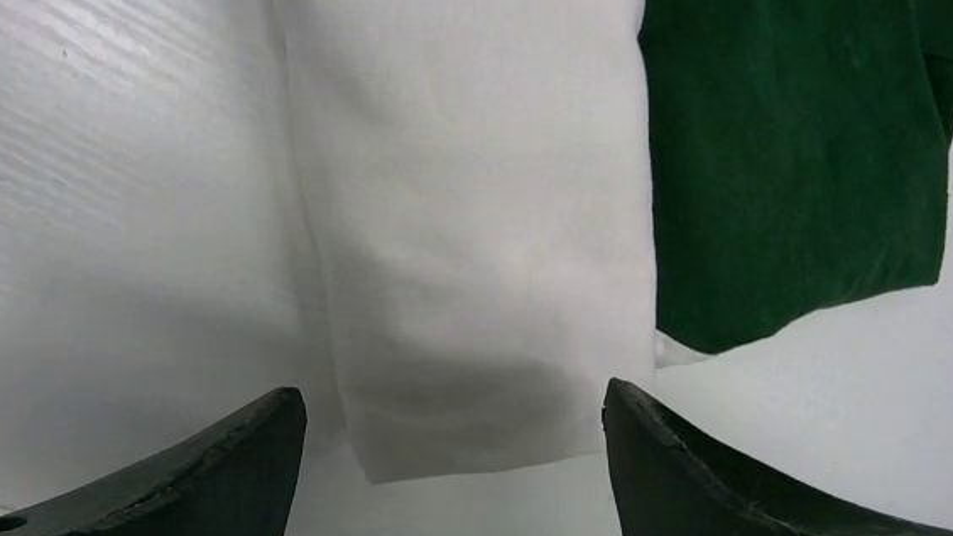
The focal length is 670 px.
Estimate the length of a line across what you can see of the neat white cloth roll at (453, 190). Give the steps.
Physical size ≈ 9.0 cm
Edge pixels: (304, 193), (650, 188)
Size in the image = √((650 − 304)² + (193 − 188)²) = 346 px
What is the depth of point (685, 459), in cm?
10.0
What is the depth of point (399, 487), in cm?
20.4
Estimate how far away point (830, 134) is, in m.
0.23
